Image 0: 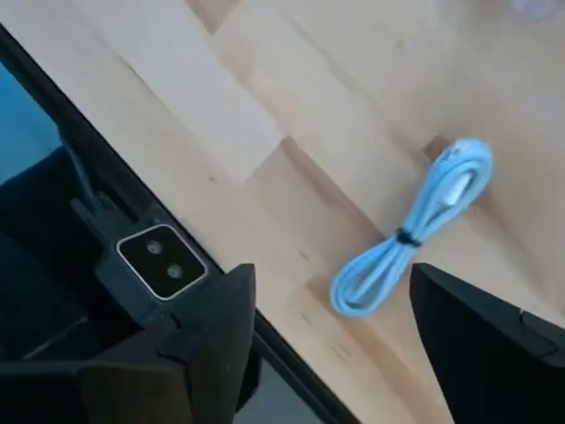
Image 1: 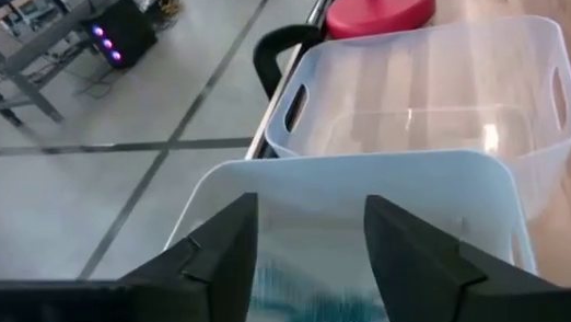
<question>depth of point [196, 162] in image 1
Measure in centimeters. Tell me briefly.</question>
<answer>193.6 centimetres.</answer>
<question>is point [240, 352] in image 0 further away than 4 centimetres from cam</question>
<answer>Yes</answer>
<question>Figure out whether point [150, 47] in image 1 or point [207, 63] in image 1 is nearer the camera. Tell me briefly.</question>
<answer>Looks like point [207, 63] in image 1.</answer>
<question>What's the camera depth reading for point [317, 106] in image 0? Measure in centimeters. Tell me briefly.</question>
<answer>It's roughly 20.5 centimetres from the lens.</answer>
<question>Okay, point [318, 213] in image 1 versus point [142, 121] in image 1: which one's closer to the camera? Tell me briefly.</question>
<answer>Point [318, 213] in image 1 is nearer.</answer>
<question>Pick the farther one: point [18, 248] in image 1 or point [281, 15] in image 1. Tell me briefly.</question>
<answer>Point [281, 15] in image 1, it's more distant.</answer>
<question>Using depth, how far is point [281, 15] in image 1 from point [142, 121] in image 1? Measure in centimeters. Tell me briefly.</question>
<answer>145.3 centimetres or so.</answer>
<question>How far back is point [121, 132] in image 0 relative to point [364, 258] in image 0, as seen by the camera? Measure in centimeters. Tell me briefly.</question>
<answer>By about 5.6 centimetres.</answer>
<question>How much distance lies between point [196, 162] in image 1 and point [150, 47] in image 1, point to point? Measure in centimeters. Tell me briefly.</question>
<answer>Approximately 218.4 centimetres.</answer>
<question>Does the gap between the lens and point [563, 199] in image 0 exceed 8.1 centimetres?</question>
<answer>Yes</answer>
